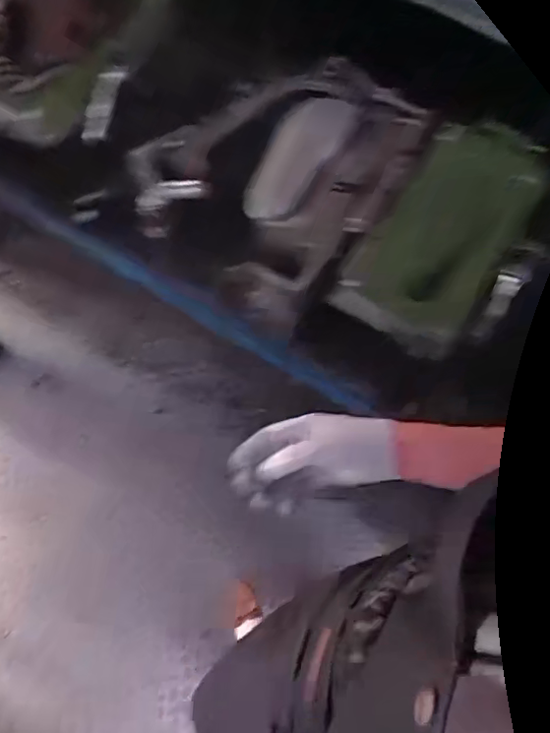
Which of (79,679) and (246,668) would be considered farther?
(79,679)

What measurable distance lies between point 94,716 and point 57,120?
115.1 cm

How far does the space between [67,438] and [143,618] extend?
1.548 ft

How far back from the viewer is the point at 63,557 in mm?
1372

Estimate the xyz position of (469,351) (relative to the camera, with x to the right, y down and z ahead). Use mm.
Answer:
(272, -21, 814)

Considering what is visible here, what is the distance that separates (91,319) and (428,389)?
1.084 meters

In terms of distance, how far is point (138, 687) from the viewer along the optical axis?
1259 millimetres

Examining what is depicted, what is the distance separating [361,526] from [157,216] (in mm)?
910

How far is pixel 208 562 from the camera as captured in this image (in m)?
1.394

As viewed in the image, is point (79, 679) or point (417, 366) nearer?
point (417, 366)

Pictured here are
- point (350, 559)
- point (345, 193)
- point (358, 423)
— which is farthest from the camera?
point (350, 559)

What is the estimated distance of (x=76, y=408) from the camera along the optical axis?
1492mm

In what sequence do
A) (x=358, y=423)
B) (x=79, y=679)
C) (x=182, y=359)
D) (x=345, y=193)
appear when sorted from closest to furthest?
1. (x=358, y=423)
2. (x=345, y=193)
3. (x=79, y=679)
4. (x=182, y=359)

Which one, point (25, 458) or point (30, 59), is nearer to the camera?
point (30, 59)

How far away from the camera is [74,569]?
1.364 metres

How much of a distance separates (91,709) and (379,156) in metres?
1.211

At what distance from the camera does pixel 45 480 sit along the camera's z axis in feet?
4.636

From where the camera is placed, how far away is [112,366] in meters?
1.555

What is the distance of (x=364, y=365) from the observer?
2.681ft

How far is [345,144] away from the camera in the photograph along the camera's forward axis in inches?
33.03

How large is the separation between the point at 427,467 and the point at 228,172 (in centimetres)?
58.8

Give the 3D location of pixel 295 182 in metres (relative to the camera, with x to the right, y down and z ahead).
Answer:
(0.029, -0.255, 0.808)

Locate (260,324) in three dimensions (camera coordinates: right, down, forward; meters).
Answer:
(-0.022, -0.063, 0.864)
